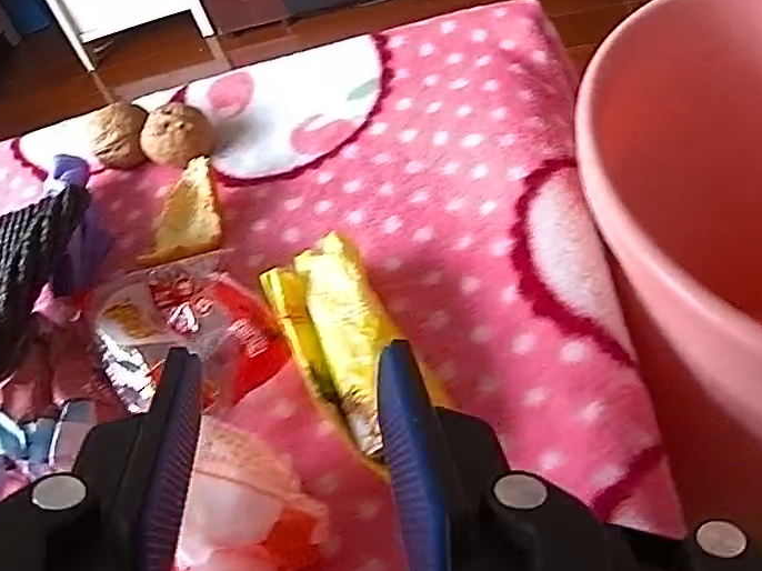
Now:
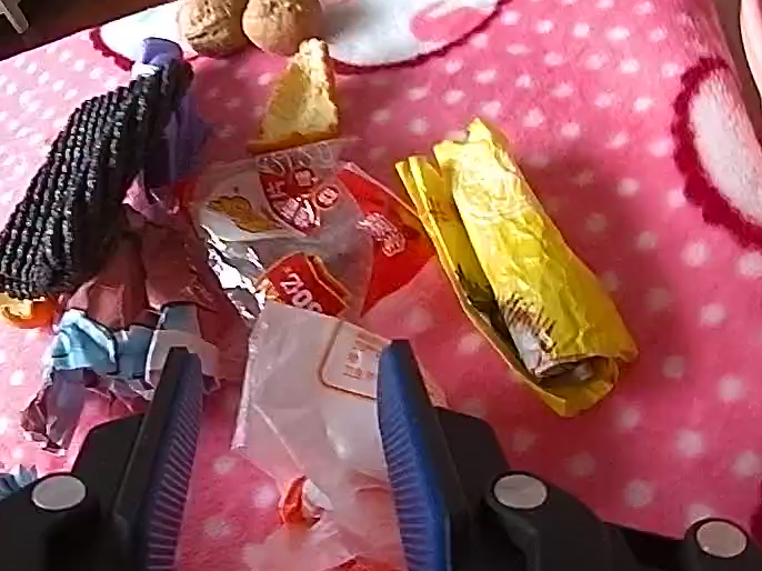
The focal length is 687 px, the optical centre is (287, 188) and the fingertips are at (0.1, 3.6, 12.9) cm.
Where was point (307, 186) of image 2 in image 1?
[188, 294]
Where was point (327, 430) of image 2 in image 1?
[187, 504]
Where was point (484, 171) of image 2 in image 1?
[333, 280]
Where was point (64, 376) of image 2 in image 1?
out of view
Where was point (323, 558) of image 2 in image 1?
out of view
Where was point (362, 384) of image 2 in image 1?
[217, 466]
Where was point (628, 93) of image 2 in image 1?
[476, 198]
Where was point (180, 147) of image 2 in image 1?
[85, 257]
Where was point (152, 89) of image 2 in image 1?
[54, 211]
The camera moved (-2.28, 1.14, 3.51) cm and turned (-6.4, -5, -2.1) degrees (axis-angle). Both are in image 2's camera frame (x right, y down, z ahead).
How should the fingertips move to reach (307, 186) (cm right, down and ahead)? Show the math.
Match in image 1: (188, 294)
Lens distortion: small
With the camera's turn undone = (188, 294) rotated by (6.4, 5, 2.1) degrees = (247, 213)
Disparity in x = 247 − 307 = -60 px
Pixels from centre = 247 − 287 = -40 px
Depth = (focal length × move right − pixels from centre × move ahead) ÷ disparity = (687 × (-2.28) − (-40) × 3.51) ÷ (-60) = (-1566.36 − (-140.4)) ÷ (-60) = -1425.96 ÷ (-60) = 23.8 cm
Right of the camera = (x − centre x) × depth ÷ focal length = (307 − 287) × 23.8 ÷ 687 = 0.7 cm
Down from the camera = (y − centre y) × depth ÷ focal length = (186 − 188) × 23.8 ÷ 687 = -0.1 cm
Offset = (right, down, depth) − fingertips = (0.7, -0.1, 23.8) − (0.1, 3.6, 12.9) = (0.6, -3.7, 10.9) cm
Would the fingertips close on that exact spot? no
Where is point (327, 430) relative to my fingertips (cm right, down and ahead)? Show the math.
Match in image 1: (187, 504)
Lens distortion: too large to triangulate
Estimated depth ≈ 14.2 cm
Right of the camera ≈ 0.9 cm
Down from the camera ≈ 5.2 cm
Offset = (right, down, depth) − fingertips = (0.9, 5.2, 14.2) − (0.1, 3.6, 12.9) = (0.8, 1.6, 1.3) cm
Would the fingertips close on that exact spot? no
